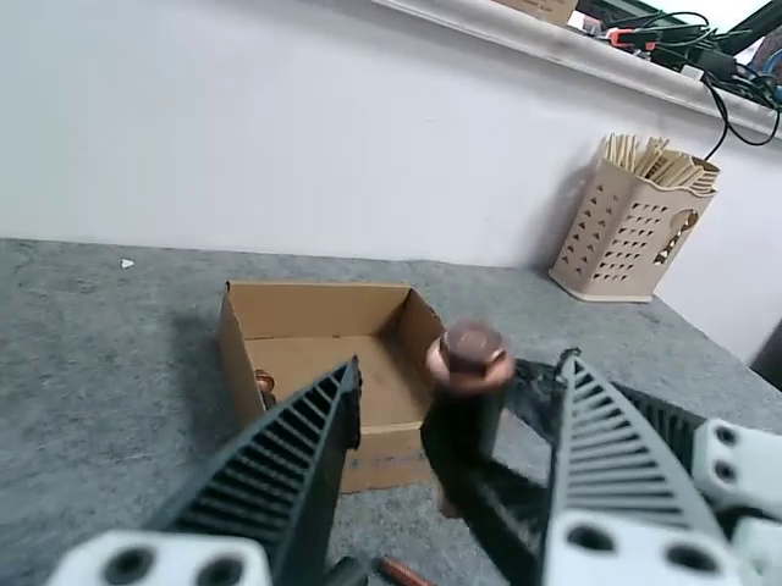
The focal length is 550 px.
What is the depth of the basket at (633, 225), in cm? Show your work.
True size ≈ 15.6 cm
Opposite edges: (600, 300), (654, 184)
Apparent size = sqrt((654 - 600)^2 + (300 - 184)^2) = 128 px
Depth = focal length * true size / apparent size = 550 * 15.6 / 128 = 67.0 cm
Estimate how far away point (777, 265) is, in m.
0.889
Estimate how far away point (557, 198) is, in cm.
66.7
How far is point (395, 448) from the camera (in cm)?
31.9
